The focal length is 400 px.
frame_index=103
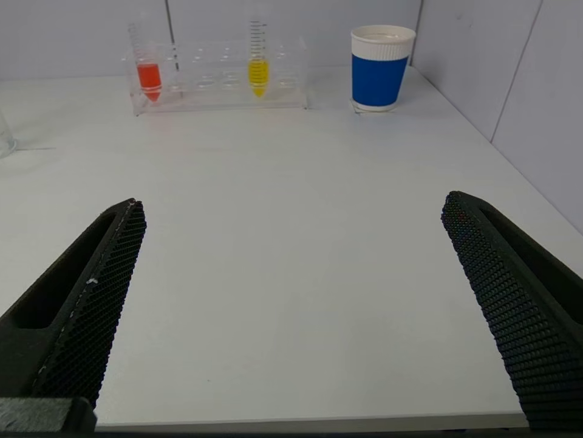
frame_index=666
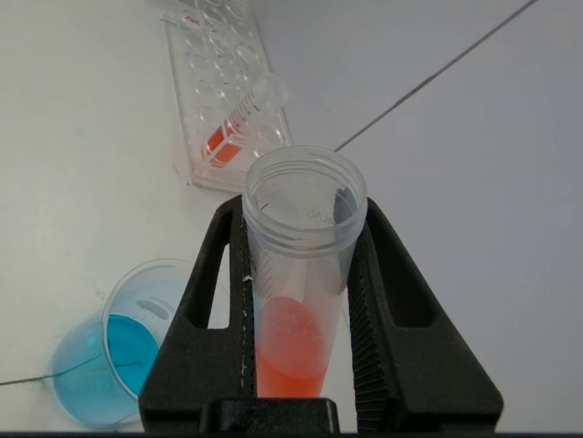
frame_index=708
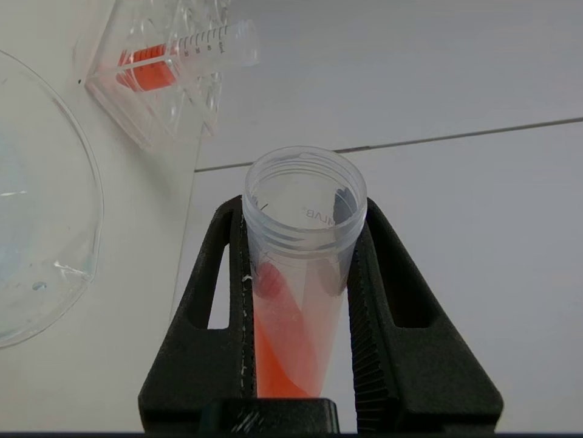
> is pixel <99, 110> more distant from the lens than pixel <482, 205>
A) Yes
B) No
B
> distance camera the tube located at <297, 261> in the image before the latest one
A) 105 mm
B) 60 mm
A
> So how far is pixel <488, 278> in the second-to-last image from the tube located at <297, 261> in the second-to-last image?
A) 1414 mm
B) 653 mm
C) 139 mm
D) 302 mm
D
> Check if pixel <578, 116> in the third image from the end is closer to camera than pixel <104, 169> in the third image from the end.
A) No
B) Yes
B
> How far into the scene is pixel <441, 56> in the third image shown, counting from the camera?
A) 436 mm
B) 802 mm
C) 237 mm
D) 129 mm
A
